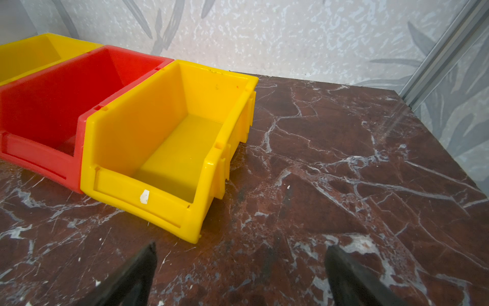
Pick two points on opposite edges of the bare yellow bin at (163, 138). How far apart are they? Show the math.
True span ≈ 18.1 cm
Edges: (131, 213), (195, 63)
Span in pixels = √((195 - 131)² + (213 - 63)²) = 163 px
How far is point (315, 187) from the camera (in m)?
0.21
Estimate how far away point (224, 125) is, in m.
0.15
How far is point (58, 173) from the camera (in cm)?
16.8
